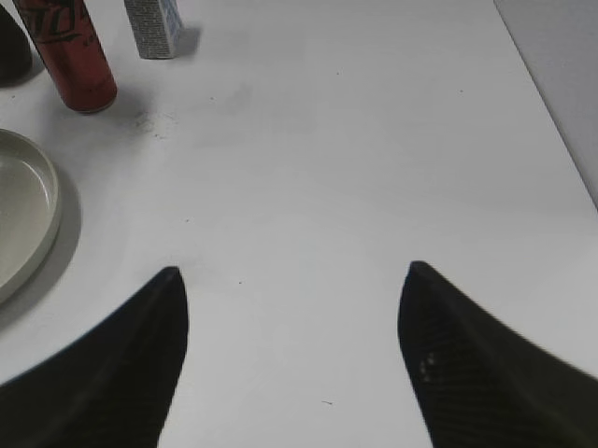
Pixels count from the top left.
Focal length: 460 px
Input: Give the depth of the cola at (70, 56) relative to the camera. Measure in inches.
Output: Somewhere near 17.4 inches.
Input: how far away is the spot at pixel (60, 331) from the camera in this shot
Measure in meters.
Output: Roughly 0.350 meters.
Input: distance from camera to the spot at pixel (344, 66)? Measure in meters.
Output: 0.517 meters, roughly.
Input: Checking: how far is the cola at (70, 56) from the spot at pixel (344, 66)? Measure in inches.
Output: Just about 11.0 inches.
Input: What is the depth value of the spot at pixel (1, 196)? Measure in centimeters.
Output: The camera is 41.9 centimeters from the spot at pixel (1, 196).
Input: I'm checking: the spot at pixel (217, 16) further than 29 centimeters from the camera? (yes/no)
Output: Yes
